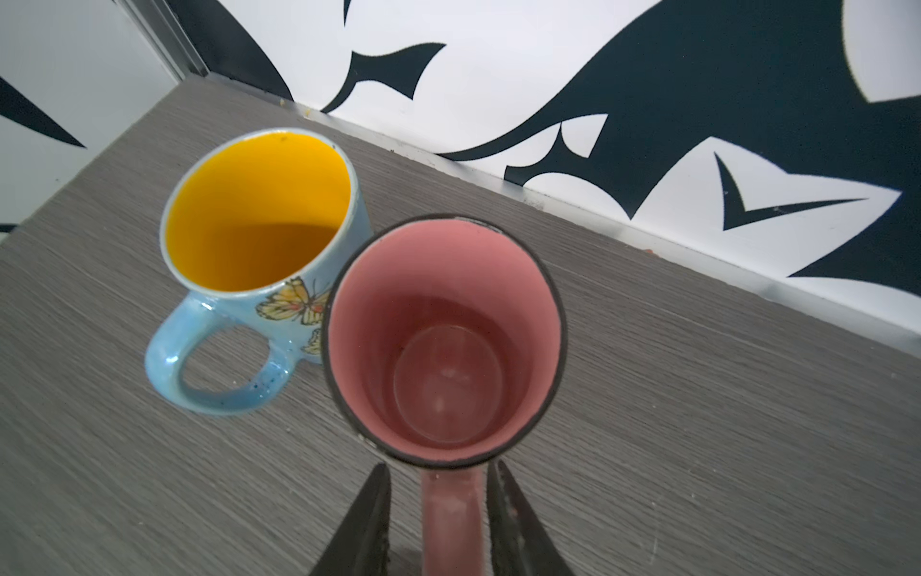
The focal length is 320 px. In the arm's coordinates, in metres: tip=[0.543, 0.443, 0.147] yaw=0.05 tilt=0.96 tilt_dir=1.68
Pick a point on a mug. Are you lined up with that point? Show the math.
Mug: at (264, 224)
Where the gripper would land, going straight down: (450, 475)
Gap right in the image: about -0.098 m
Gap up in the image: about 0.116 m
Image right, in the arm's axes = (cos(yaw), sin(yaw)) = (cos(0.05), sin(0.05)) = (0.999, 0.050)
Image up, in the arm's axes = (-sin(yaw), cos(yaw)) = (-0.050, 0.999)
Move = gap right * image right + gap up * image up = -0.098 * (0.999, 0.050) + 0.116 * (-0.050, 0.999) = (-0.104, 0.111) m
New position = tip + move = (0.543, 0.443) + (-0.104, 0.111) = (0.439, 0.554) m
Length of the move = sqrt((-0.104)^2 + 0.111^2) = 0.152 m
Lined up (within 0.02 m)? 0.152 >= 0.02, so no
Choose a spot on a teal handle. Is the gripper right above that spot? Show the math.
Teal handle: at (193, 320)
Where the gripper would land, going straight down: (450, 475)
Gap right in the image: about -0.101 m
Gap up in the image: about 0.054 m
Image right, in the arm's axes = (cos(yaw), sin(yaw)) = (cos(0.05), sin(0.05)) = (0.999, 0.050)
Image up, in the arm's axes = (-sin(yaw), cos(yaw)) = (-0.050, 0.999)
Move = gap right * image right + gap up * image up = -0.101 * (0.999, 0.050) + 0.054 * (-0.050, 0.999) = (-0.104, 0.049) m
New position = tip + move = (0.543, 0.443) + (-0.104, 0.049) = (0.439, 0.492) m
Length of the move = sqrt((-0.104)^2 + 0.049^2) = 0.115 m
Lined up (within 0.02 m)? 0.115 >= 0.02, so no
